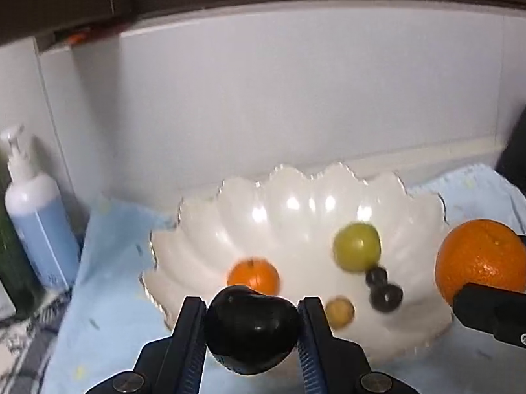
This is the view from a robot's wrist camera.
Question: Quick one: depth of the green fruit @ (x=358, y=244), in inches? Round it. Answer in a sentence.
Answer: From the lens, the green fruit @ (x=358, y=244) is about 14in away.

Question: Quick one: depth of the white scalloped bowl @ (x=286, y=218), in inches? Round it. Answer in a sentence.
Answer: From the lens, the white scalloped bowl @ (x=286, y=218) is about 17in away.

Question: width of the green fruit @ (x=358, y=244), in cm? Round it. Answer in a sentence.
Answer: In reality, the green fruit @ (x=358, y=244) is 5cm wide.

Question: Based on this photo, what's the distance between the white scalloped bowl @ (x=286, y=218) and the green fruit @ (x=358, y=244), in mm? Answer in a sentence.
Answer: The Euclidean distance from the white scalloped bowl @ (x=286, y=218) to the green fruit @ (x=358, y=244) measures 104mm.

